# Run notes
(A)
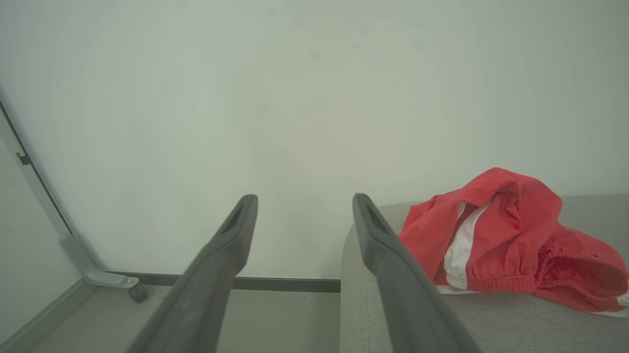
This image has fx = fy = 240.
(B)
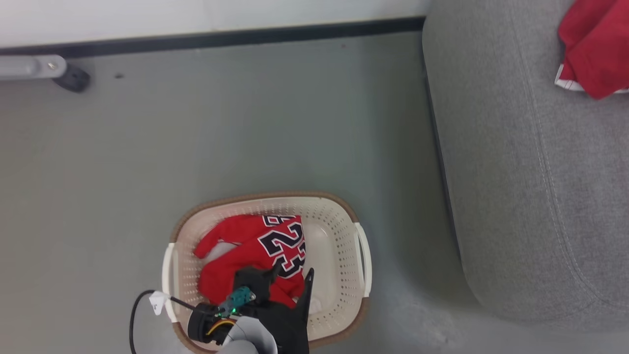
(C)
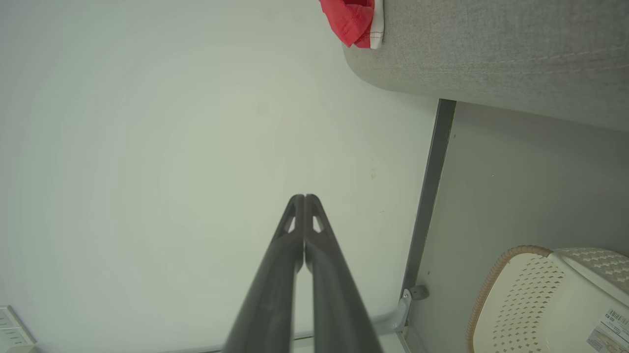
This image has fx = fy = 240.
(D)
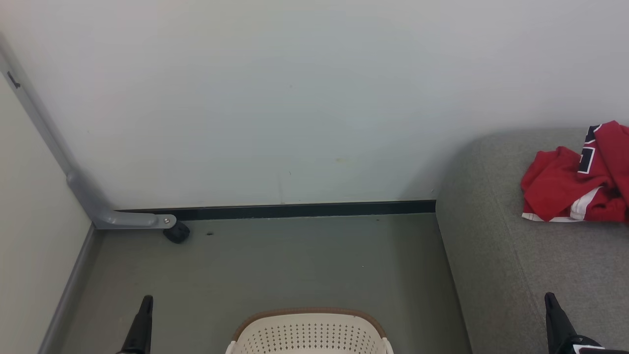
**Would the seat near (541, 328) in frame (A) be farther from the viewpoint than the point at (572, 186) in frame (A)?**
No.

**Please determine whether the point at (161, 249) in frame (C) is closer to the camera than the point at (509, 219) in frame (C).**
No.

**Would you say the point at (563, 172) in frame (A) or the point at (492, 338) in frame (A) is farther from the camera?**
the point at (563, 172) in frame (A)

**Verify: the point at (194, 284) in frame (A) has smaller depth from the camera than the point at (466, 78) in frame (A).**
Yes.

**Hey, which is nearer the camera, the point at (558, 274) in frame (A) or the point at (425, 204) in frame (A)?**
The point at (558, 274) in frame (A), it seems.

